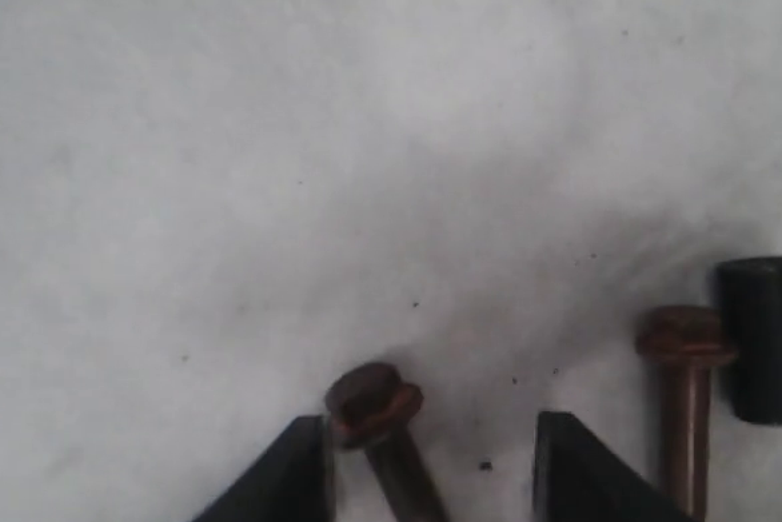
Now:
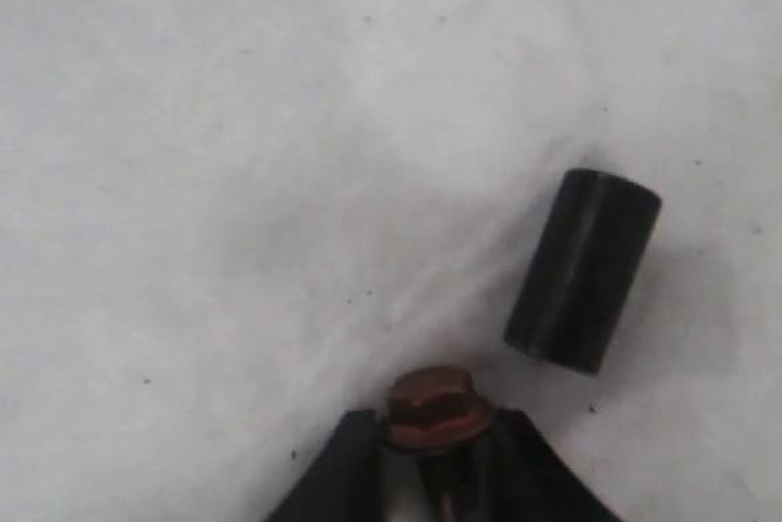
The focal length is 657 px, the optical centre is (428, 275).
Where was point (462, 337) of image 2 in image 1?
[661, 297]
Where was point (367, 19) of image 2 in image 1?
[627, 59]
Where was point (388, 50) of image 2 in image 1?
[638, 82]
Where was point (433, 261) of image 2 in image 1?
[648, 238]
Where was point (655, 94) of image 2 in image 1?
out of view
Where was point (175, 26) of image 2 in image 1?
[504, 48]
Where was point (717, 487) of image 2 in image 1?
out of view
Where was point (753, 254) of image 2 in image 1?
out of view
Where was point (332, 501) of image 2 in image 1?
on the gripper
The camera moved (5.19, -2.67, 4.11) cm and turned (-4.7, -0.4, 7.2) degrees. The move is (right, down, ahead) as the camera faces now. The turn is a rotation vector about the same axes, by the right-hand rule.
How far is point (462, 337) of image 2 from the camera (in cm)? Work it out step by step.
Same point in image 1: (661, 297)
Lens distortion: small
With the camera's turn undone = (661, 297) rotated by (4.7, 0.4, -7.2) degrees = (664, 213)
Shift in x = 664 - 462 = 202 px
Pixels from centre = 664 - 428 = 236 px
Depth = (focal length · move right - pixels from centre · move ahead) / shift = (657 · 5.19 - 236 · 4.11) / 202 = (3409.83 - 969.96) / 202 = 2439.87 / 202 = 12.1 cm
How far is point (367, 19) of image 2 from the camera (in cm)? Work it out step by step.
Same point in image 1: (627, 59)
Lens distortion: small
With the camera's turn undone = (627, 59) rotated by (4.7, 0.4, -7.2) degrees = (606, -28)
Shift in x = 606 - 367 = 239 px
Pixels from centre = 606 - 428 = 178 px
Depth = (focal length · move right - pixels from centre · move ahead) / shift = (657 · 5.19 - 178 · 4.11) / 239 = (3409.83 - 731.58) / 239 = 2678.25 / 239 = 11.2 cm
